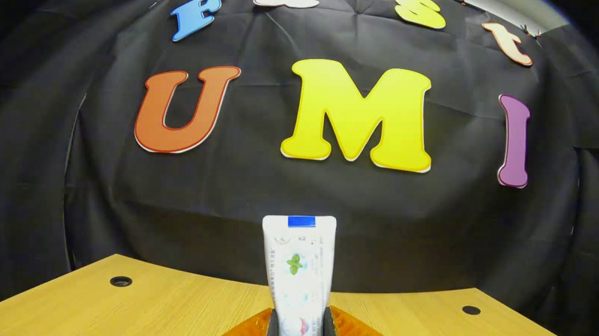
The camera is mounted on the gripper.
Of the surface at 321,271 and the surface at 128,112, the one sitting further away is the surface at 128,112.
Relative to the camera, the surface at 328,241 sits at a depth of 0.127 m.
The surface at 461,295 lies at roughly 0.423 m from the camera.
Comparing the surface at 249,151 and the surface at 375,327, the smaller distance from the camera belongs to the surface at 375,327.
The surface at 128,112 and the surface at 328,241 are 0.697 m apart.
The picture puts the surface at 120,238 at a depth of 0.490 m.
